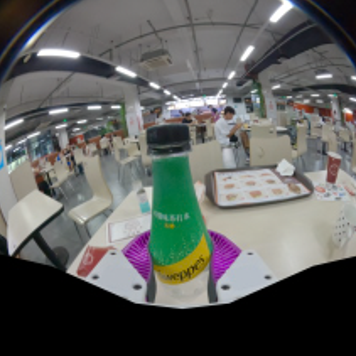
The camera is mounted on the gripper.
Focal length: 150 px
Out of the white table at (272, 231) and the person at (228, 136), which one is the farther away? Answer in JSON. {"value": "person"}
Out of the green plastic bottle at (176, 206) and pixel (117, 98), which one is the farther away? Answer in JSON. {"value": "pixel (117, 98)"}
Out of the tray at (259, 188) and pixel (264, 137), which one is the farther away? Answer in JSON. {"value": "pixel (264, 137)"}
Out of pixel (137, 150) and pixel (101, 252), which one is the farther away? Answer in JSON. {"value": "pixel (137, 150)"}
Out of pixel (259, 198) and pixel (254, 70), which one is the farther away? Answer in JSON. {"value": "pixel (254, 70)"}
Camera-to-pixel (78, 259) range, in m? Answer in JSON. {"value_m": 0.279}
